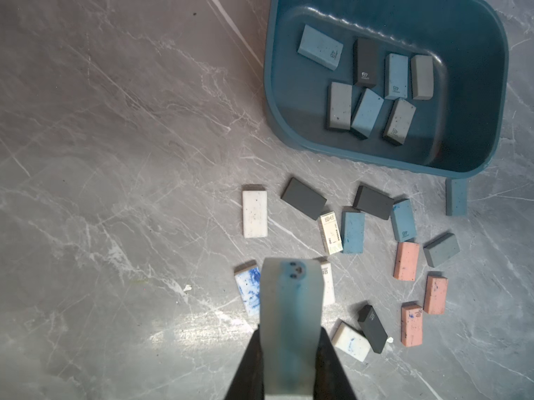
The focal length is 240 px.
From the blue eraser seen at column 320, row 47 to the dark eraser seen at column 299, row 195 it is 14 cm.
The breadth of the blue eraser seen at column 320, row 47 is about 3 cm.
Physically, the blue eraser seen at column 320, row 47 is about 4 cm in length.
The distance between the lens and the white eraser seen at column 254, row 198 is 24 cm.
